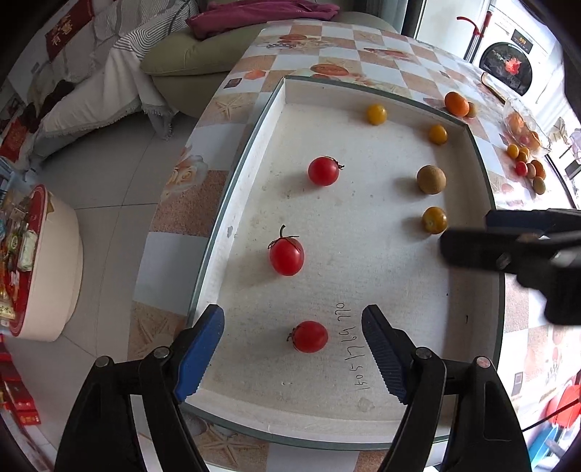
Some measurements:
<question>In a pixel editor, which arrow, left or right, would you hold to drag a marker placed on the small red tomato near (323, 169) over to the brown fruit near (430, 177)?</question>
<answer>right</answer>
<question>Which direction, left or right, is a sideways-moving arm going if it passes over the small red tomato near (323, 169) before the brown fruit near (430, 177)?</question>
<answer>right</answer>
